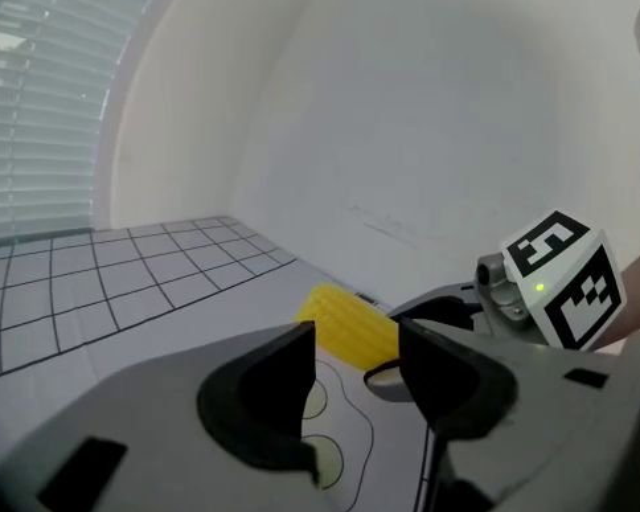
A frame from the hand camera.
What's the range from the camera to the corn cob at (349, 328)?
Approximately 147 millimetres.
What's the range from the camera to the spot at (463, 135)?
Approximately 234 millimetres.
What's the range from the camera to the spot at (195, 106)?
Approximately 289 millimetres.
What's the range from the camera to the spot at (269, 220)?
Approximately 445 millimetres.
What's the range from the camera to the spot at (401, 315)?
Approximately 178 millimetres.
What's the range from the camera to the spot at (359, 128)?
Approximately 311 millimetres.
